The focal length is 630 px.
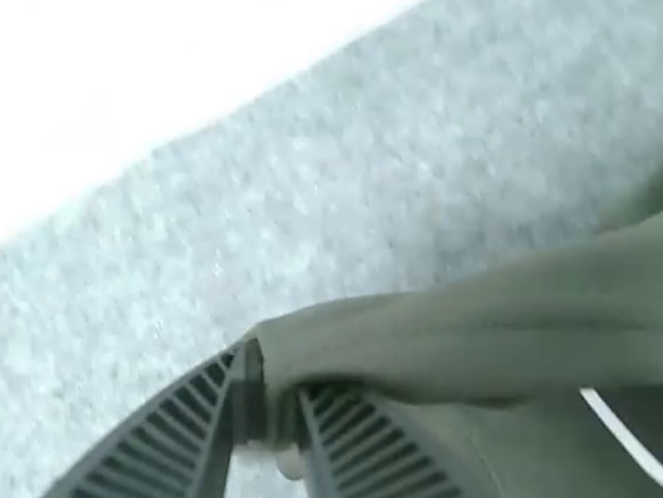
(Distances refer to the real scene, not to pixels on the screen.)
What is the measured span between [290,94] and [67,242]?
0.548 feet

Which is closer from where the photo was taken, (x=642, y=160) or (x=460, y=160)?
(x=642, y=160)

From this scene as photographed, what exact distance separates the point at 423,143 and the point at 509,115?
4.3cm

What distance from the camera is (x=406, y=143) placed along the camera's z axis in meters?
0.326

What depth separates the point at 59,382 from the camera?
350 mm

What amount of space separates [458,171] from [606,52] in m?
0.087

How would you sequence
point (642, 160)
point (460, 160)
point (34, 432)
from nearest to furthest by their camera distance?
1. point (642, 160)
2. point (460, 160)
3. point (34, 432)

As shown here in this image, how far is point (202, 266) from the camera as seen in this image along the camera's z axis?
13.55 inches

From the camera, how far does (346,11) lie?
37.8cm

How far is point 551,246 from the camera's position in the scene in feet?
0.909

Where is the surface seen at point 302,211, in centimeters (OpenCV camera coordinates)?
(-1.5, -2.0, 33.4)

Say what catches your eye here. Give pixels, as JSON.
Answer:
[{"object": "dark shirt", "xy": [490, 335]}]

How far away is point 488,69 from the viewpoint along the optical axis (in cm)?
32.4

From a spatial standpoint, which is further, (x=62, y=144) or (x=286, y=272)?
(x=62, y=144)

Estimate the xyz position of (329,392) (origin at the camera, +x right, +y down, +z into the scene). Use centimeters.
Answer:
(0.0, 2.7, 11.8)

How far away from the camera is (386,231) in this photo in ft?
1.020

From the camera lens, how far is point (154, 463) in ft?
0.304
